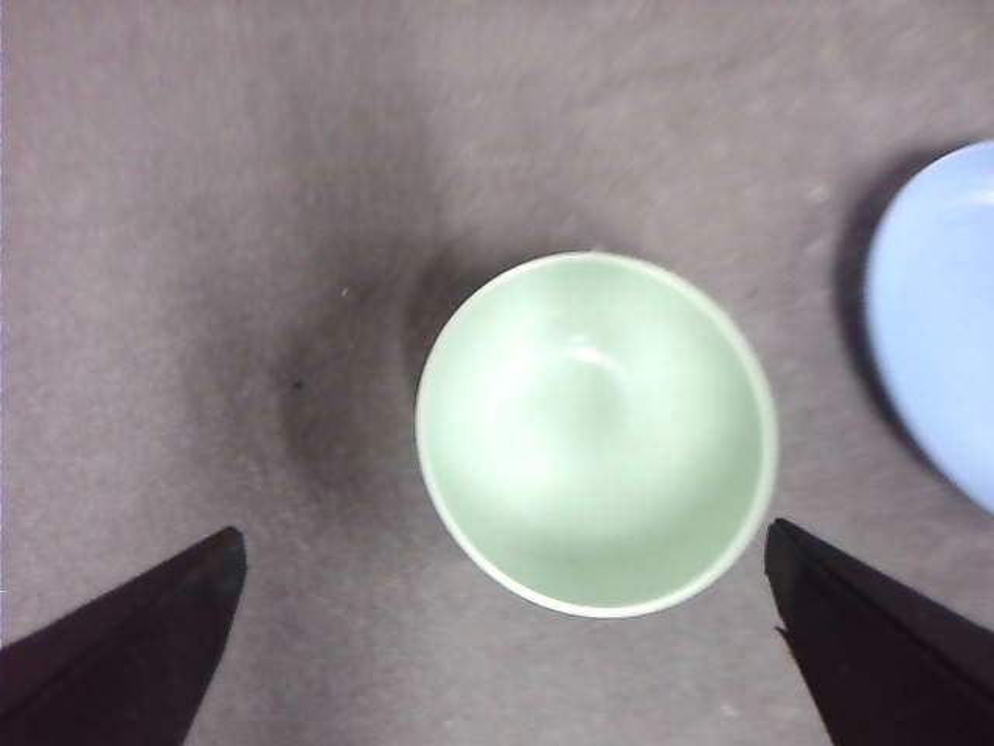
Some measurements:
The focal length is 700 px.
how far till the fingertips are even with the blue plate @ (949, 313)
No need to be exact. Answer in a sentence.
Along the gripper's pointing direction, the blue plate @ (949, 313) lies ahead of the fingertips by 23 centimetres.
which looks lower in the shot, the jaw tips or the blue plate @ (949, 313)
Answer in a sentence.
In the shot, the jaw tips appear lower than the blue plate @ (949, 313).
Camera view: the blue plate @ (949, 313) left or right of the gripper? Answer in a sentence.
Horizontally, the blue plate @ (949, 313) is offset from the gripper to the right.
